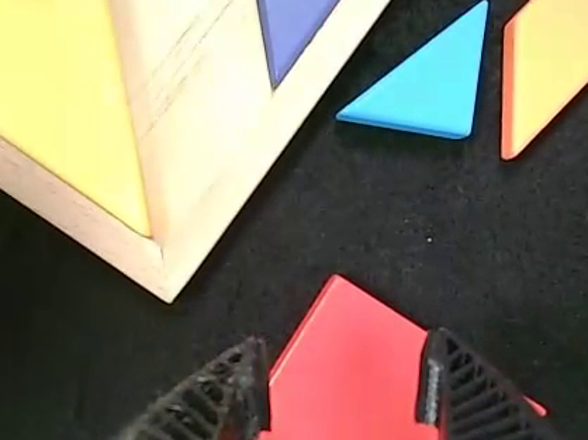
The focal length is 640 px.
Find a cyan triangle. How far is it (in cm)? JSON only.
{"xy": [432, 82], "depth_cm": 16.0}
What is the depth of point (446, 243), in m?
0.172
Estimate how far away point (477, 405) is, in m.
0.110
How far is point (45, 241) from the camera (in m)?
0.160
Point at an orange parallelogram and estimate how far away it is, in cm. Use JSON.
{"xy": [577, 41], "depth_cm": 16.4}
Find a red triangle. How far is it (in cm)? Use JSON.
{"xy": [346, 397], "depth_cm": 16.5}
